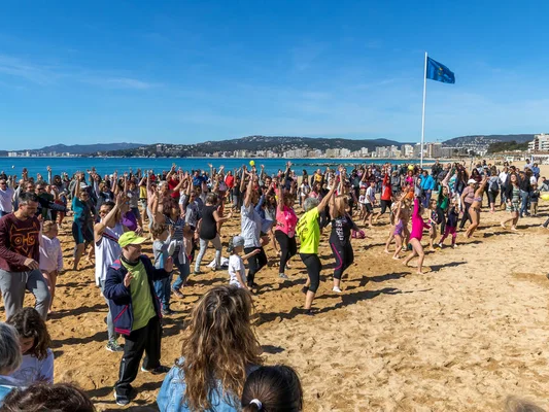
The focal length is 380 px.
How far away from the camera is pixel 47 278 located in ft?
19.0

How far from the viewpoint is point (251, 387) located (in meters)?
1.63

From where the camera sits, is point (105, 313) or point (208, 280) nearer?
point (105, 313)

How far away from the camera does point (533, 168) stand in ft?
71.9

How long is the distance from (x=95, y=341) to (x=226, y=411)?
4.29m

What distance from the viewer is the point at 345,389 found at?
421 cm

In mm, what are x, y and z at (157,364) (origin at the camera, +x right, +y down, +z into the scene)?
(-1372, 1851, 4513)

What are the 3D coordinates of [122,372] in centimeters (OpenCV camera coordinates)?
(-154, 168, 390)

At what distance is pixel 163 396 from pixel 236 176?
54.8 feet

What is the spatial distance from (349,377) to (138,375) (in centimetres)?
247

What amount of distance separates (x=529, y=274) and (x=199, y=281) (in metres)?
6.93

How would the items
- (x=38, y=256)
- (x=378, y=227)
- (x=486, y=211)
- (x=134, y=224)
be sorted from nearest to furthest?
(x=38, y=256) < (x=134, y=224) < (x=378, y=227) < (x=486, y=211)

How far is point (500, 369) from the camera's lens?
4516 millimetres

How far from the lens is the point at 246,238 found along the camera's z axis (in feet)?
24.1

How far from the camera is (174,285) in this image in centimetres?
702

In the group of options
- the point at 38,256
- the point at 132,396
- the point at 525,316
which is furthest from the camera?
the point at 525,316

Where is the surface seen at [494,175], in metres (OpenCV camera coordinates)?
(10.12, -1.39, 17.39)

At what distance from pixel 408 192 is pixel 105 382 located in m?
8.15

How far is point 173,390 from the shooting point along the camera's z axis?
6.80 feet

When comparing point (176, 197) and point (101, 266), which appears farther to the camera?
point (176, 197)

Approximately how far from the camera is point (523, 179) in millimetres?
14411

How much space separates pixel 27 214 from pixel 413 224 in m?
7.04

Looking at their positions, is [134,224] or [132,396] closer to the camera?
[132,396]
